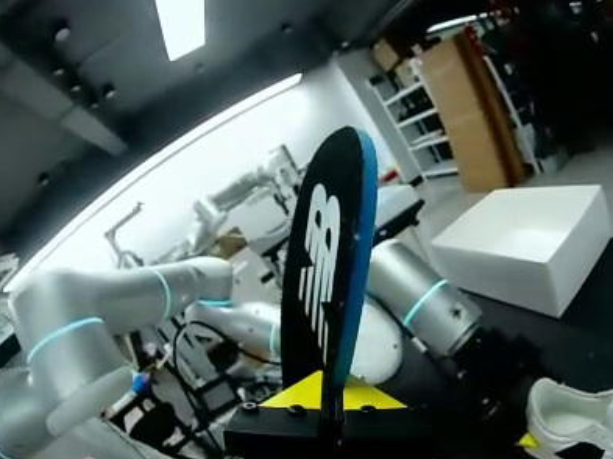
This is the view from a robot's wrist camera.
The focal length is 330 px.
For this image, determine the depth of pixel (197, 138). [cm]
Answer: approx. 457.0 cm
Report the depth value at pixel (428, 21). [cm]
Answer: approx. 415.1 cm
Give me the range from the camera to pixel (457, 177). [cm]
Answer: approx. 438.0 cm
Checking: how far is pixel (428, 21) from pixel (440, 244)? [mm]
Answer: approx. 4947 mm
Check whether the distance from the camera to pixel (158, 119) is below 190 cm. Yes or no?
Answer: no
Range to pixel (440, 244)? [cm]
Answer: approx. 78.5 cm
